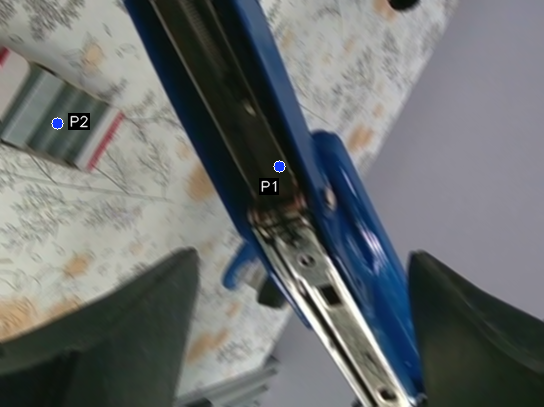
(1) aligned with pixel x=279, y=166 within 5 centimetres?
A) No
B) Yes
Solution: B
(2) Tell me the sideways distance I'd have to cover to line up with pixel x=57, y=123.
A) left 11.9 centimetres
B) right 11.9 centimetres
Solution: A
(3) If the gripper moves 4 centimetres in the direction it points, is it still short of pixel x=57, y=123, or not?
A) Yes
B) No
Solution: A
